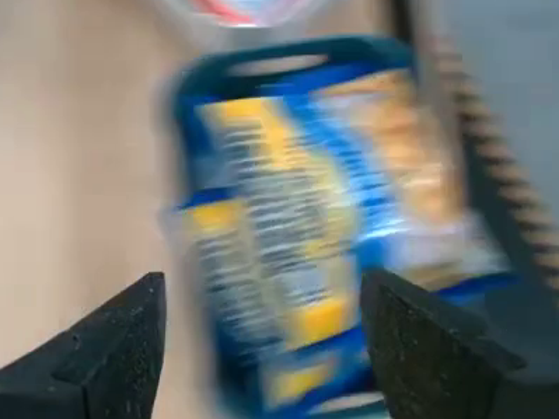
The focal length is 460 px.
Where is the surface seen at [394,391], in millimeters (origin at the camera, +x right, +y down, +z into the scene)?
(22, 35, 91)

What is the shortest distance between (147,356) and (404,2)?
1.169 ft

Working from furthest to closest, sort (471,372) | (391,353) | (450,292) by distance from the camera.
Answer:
(450,292), (391,353), (471,372)

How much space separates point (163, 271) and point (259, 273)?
108 millimetres

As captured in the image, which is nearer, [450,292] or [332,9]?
[450,292]

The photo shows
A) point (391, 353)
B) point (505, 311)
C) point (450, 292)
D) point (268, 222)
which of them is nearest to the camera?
point (391, 353)

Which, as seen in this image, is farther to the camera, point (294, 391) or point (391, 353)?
point (294, 391)

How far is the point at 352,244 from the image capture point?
230 millimetres

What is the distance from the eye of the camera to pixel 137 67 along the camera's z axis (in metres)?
0.322

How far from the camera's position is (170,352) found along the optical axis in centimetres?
29.0

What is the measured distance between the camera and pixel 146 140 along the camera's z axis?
31.4 cm

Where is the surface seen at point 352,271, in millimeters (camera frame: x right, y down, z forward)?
(34, 30, 227)

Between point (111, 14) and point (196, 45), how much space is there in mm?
68

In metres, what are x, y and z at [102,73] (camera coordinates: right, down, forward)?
(-0.127, -0.098, 0.316)

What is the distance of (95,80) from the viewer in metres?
0.315

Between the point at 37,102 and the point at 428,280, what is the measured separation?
0.912 feet

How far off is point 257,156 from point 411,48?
0.197m

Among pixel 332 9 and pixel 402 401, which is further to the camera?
pixel 332 9

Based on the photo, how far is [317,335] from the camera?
0.720 feet

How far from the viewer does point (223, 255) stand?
221 mm

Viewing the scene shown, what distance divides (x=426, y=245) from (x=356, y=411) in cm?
9.4

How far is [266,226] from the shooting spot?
0.217 meters

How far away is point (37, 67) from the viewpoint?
30.7 centimetres
